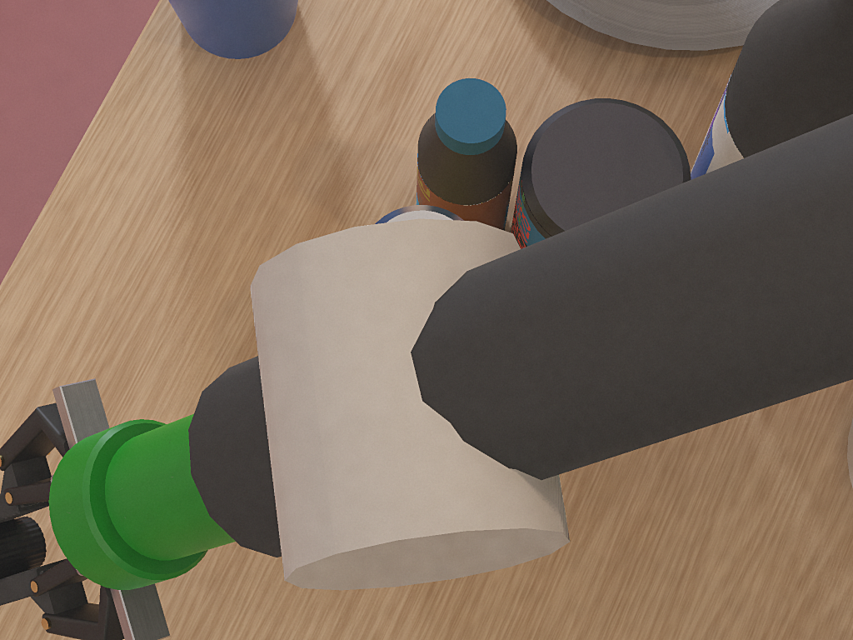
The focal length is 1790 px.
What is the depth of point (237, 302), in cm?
87.1
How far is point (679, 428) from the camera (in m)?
0.499
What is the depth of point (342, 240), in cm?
53.0
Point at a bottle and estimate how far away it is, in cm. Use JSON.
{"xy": [468, 154], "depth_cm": 76.4}
